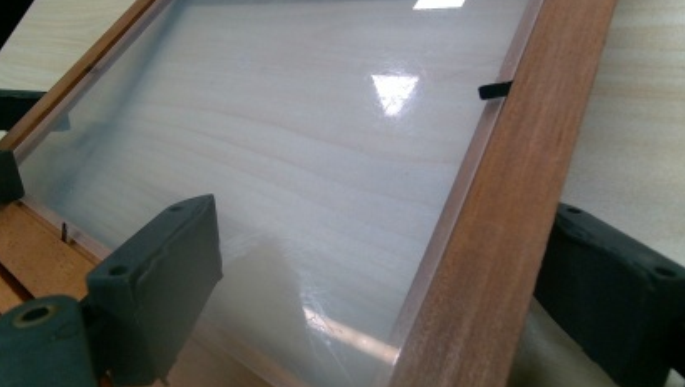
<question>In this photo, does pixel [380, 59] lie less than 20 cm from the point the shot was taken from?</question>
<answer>yes</answer>
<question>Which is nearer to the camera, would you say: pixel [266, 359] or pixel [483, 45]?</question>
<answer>pixel [266, 359]</answer>
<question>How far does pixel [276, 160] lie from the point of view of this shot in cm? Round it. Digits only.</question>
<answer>16</answer>
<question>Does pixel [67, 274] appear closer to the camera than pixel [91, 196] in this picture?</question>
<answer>yes</answer>
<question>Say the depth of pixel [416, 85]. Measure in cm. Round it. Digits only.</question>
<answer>14</answer>
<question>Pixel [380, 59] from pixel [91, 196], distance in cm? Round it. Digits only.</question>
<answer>18</answer>
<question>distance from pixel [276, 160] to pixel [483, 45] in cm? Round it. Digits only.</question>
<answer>10</answer>
